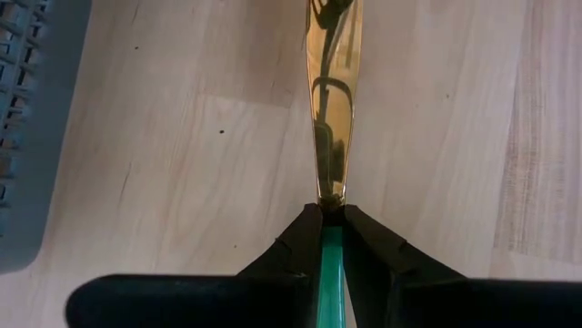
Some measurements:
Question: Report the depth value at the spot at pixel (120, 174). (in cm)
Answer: Looks like 13.1 centimeters.

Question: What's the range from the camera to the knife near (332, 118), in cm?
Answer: 9.4 centimeters or so.

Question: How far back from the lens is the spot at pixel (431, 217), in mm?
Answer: It's 123 millimeters away.

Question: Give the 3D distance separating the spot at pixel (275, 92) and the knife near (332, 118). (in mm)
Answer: It's about 47 millimeters.

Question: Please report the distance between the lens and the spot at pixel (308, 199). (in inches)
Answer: It's roughly 5.0 inches from the lens.

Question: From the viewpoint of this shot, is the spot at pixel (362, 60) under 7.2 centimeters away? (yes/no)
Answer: no

